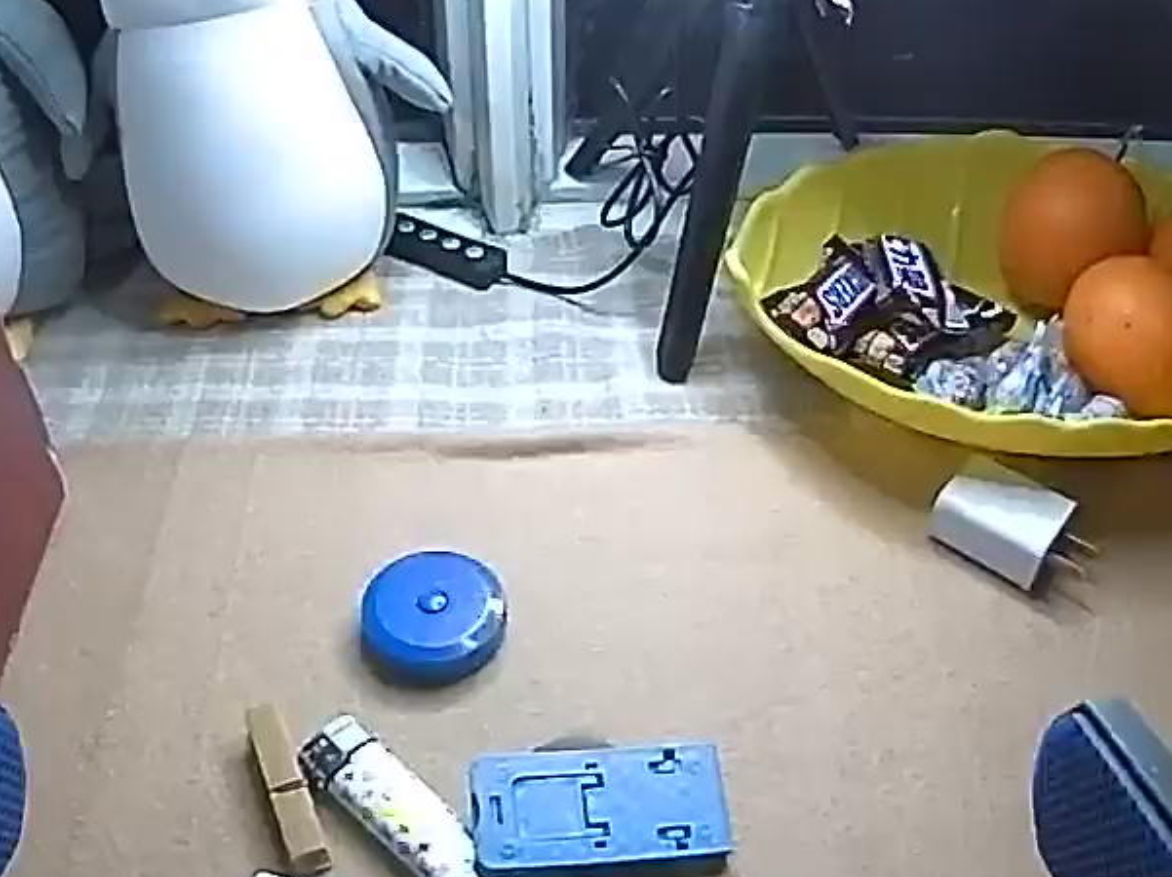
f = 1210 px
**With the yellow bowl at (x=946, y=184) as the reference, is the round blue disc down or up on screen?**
down

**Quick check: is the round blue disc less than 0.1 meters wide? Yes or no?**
yes

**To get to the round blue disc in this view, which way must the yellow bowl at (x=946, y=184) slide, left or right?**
left

